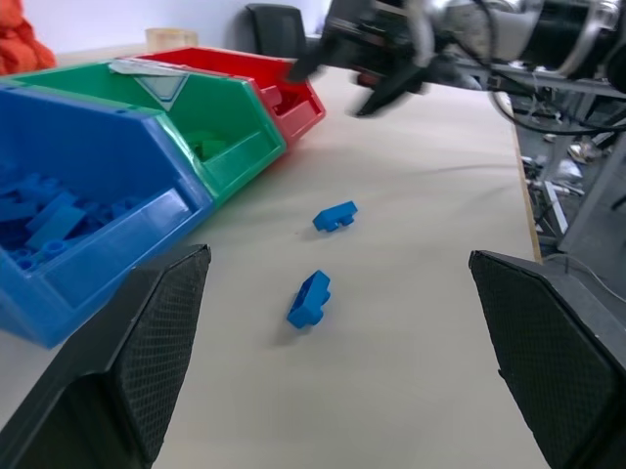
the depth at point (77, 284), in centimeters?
~16.9 centimeters
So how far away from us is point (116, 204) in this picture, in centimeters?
~24.6 centimeters
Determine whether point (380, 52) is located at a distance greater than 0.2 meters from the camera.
yes
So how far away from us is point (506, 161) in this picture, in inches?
~17.6 inches
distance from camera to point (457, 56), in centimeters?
~34.8 centimeters
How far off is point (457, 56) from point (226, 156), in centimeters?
~23.3 centimeters
